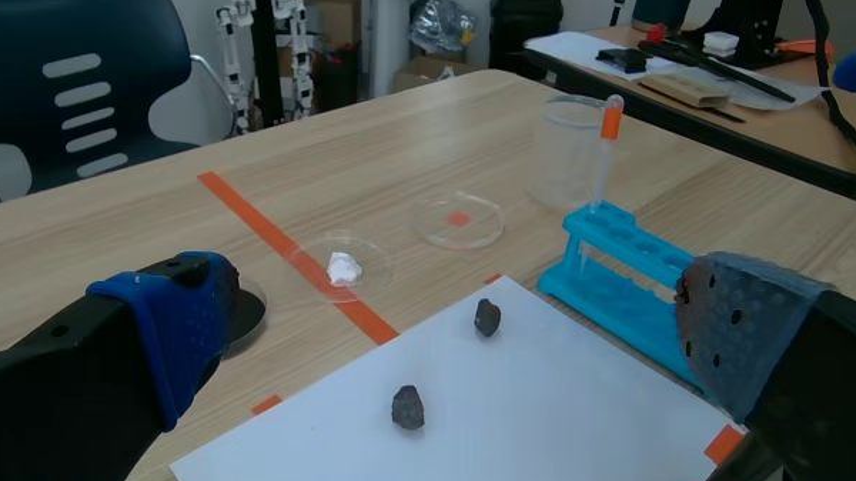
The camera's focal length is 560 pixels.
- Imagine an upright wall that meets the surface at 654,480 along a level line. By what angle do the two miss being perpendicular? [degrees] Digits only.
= 1
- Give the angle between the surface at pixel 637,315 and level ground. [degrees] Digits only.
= 3
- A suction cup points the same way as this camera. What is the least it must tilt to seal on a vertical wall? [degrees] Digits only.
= 34
